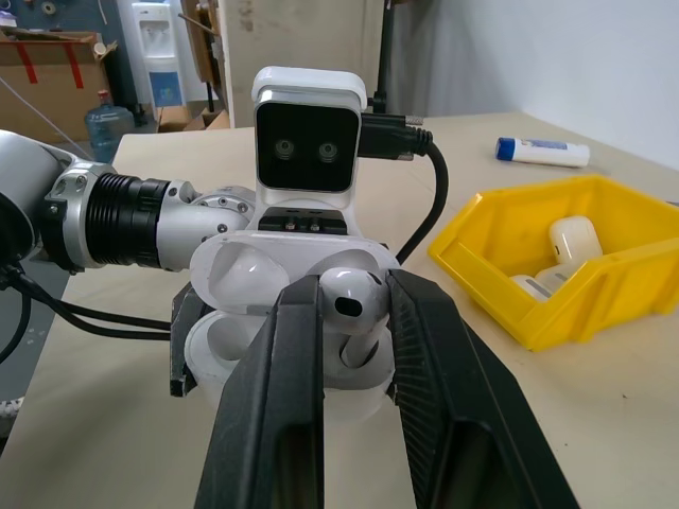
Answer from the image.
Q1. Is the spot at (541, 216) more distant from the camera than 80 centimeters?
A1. no

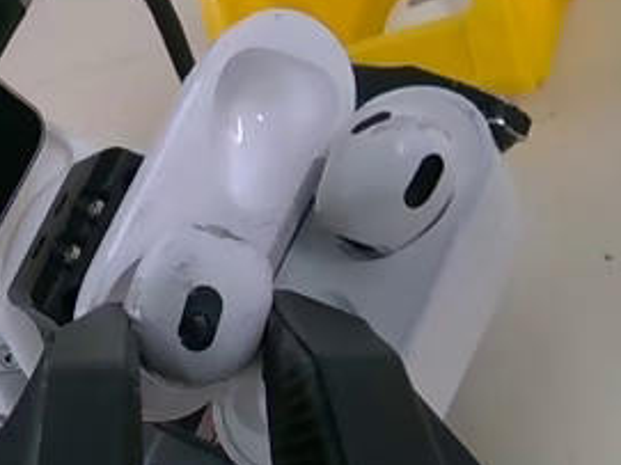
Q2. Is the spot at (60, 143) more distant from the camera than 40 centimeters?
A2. no

